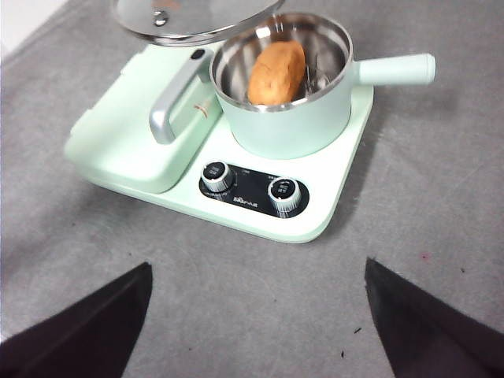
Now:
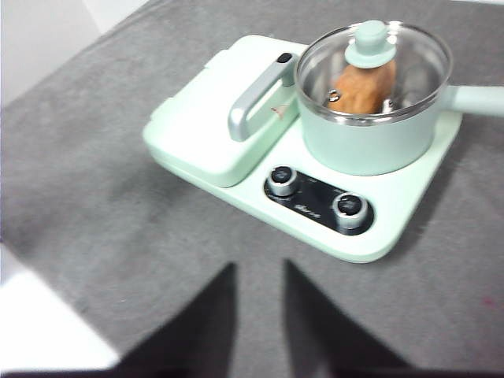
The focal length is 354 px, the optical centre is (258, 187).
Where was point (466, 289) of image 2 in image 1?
[401, 248]
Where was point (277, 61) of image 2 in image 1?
[191, 57]
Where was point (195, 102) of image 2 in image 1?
[116, 111]
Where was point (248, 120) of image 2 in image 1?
[172, 120]
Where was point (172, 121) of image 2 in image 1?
[94, 134]
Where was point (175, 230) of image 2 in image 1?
[117, 246]
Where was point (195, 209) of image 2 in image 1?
[136, 221]
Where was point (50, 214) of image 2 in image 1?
out of view
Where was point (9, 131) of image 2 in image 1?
out of view
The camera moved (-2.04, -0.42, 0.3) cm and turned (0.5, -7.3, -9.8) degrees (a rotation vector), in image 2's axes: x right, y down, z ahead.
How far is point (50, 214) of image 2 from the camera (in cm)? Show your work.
Match in image 1: out of view, so can't triangulate
Estimated depth ≈ 54.1 cm
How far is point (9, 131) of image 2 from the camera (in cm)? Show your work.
Match in image 1: out of view, so can't triangulate
Estimated depth ≈ 69.9 cm
